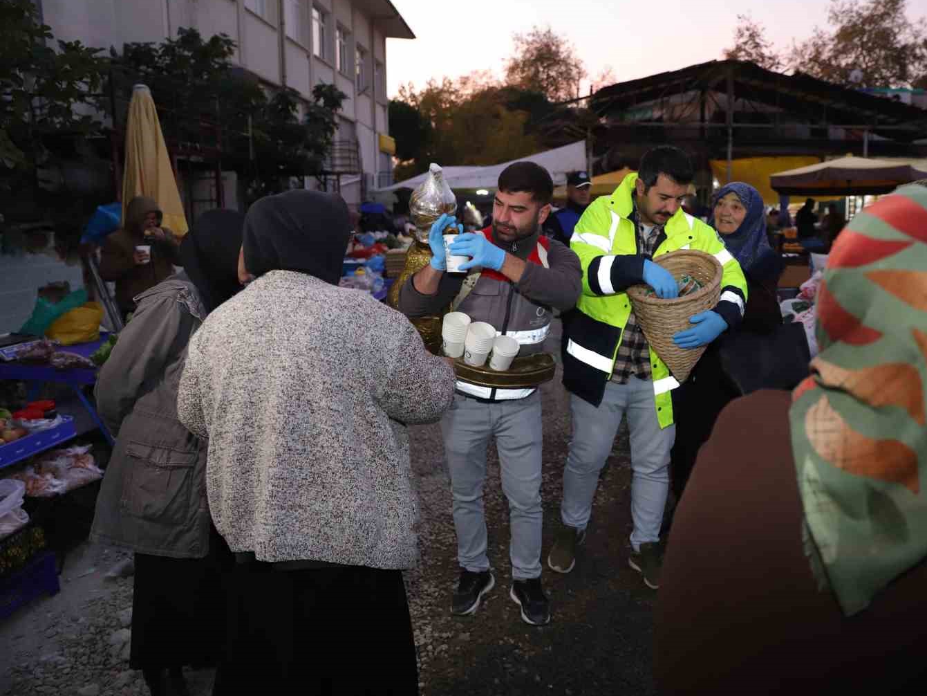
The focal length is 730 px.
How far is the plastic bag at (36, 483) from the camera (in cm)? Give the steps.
Edges: (11, 475), (64, 492)
Actual span ~ 29.0 cm
Apparent span = sqrt((64 - 11)**2 + (492 - 475)**2) = 56 px
Distance = focal length * actual span / apparent span = 730 * 29.0 / 56 = 378.0 cm
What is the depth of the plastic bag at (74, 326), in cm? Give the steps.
Edges: (47, 338), (103, 313)
Actual span ~ 42.5 cm
Apparent span = sqrt((103 - 47)**2 + (338 - 313)**2) = 61 px
Distance = focal length * actual span / apparent span = 730 * 42.5 / 61 = 508.6 cm
